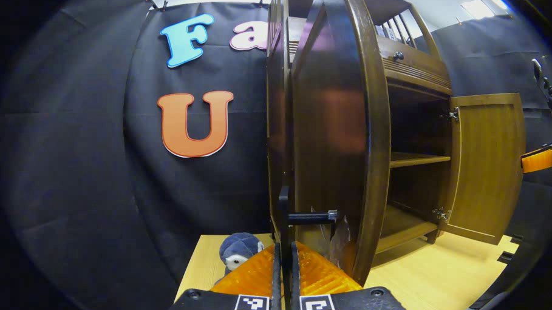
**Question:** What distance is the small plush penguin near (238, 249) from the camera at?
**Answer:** 0.319 metres.

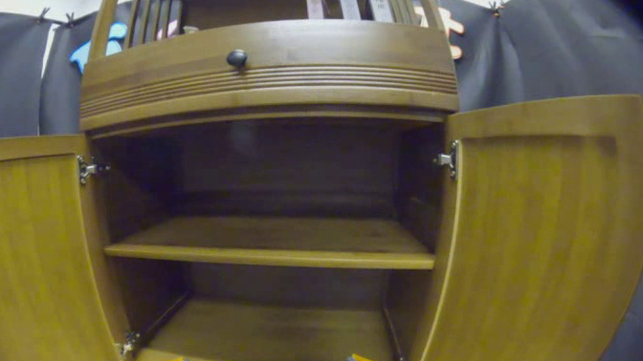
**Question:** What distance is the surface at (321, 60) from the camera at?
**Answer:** 0.381 metres.

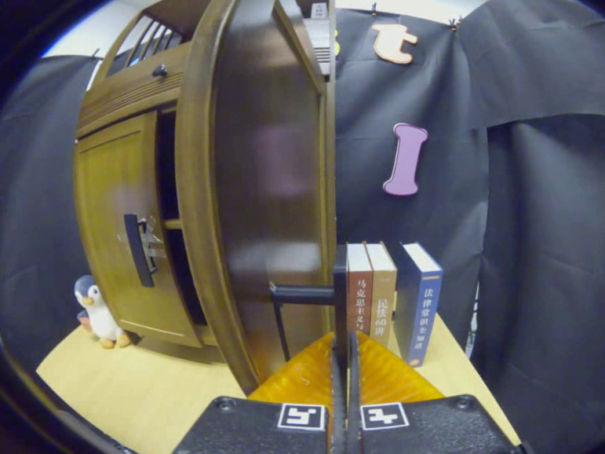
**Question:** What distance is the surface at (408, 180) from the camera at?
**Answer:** 0.859 metres.

